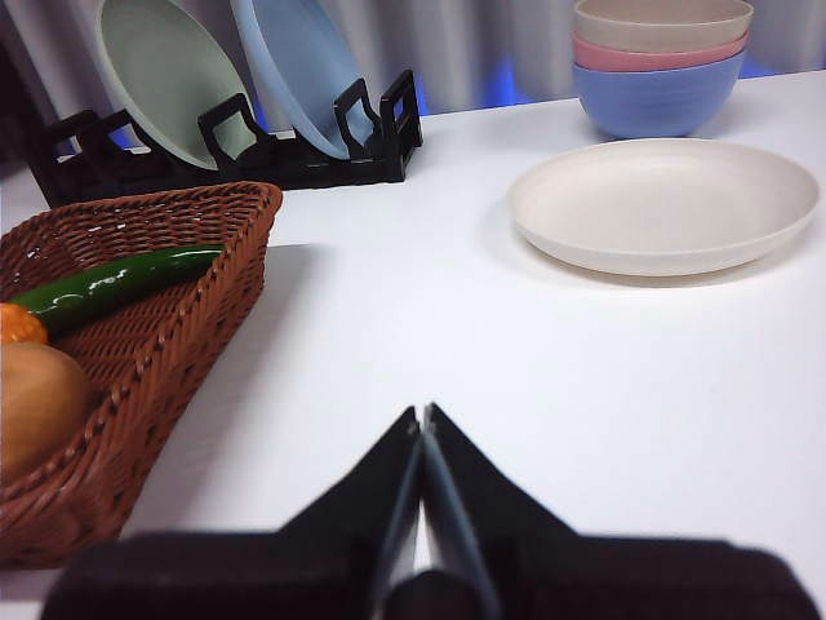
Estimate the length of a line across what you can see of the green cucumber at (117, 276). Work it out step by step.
Real size: about 2.9 cm
Edges: (112, 261), (128, 302)
Size in the image = sqrt((128 - 112)^2 + (302 - 261)^2) = 44 px
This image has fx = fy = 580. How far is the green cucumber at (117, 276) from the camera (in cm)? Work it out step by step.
Distance = focal length * real size / size in the image = 580 * 2.9 / 44 = 38.2 cm
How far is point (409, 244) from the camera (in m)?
0.454
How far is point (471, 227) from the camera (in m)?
0.462
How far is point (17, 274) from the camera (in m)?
0.392
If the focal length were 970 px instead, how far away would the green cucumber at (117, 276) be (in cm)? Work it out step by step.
Distance = focal length * real size / size in the image = 970 * 2.9 / 44 = 63.9 cm
